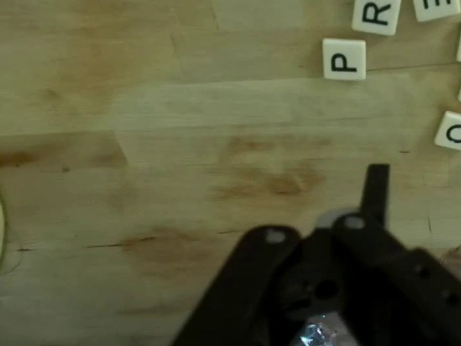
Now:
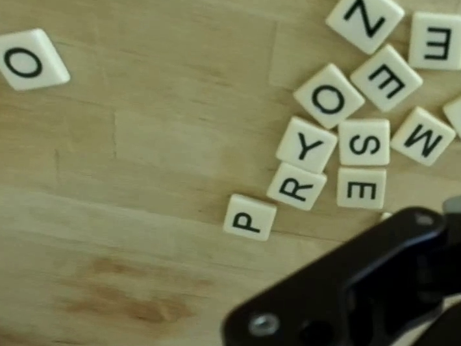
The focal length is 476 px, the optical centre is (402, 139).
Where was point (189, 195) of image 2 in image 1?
[288, 52]
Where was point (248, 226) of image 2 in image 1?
[345, 67]
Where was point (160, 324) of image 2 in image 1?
[299, 196]
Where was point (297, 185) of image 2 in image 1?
[377, 9]
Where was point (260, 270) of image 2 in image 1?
[367, 116]
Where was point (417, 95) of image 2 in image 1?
out of view
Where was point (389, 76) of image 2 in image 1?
out of view
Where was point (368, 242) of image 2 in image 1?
on the gripper
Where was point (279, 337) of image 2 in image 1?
on the gripper
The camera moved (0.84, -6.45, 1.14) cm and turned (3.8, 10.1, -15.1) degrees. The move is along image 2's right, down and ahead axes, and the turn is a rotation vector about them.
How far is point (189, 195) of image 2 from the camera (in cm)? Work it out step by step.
Match in image 1: (288, 52)
Lens distortion: small
Corrected for the turn = (288, 52) rotated by (-3.8, -10.1, 15.1) degrees = (222, 41)
Shift in y = 41 - 195 = -154 px
Pixels from centre = 41 - 139 = -98 px
Depth = (focal length × move down - pixels from centre × move ahead) / shift = (476 × (-6.45) - (-98) × 1.14) / (-154) = (-3070.2 - (-111.72)) / (-154) = -2958.48 / (-154) = 19.2 cm
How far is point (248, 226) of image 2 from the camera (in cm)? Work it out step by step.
Match in image 1: (345, 67)
Lens distortion: small
Corrected for the turn = (345, 67) rotated by (-3.8, -10.1, 15.1) degrees = (276, 73)
Shift in y = 73 - 226 = -153 px
Pixels from centre = 73 - 139 = -66 px
Depth = (focal length × move down - pixels from centre × move ahead) / shift = (476 × (-6.45) - (-66) × 1.14) / (-153) = (-3070.2 - (-75.24)) / (-153) = -2994.96 / (-153) = 19.6 cm
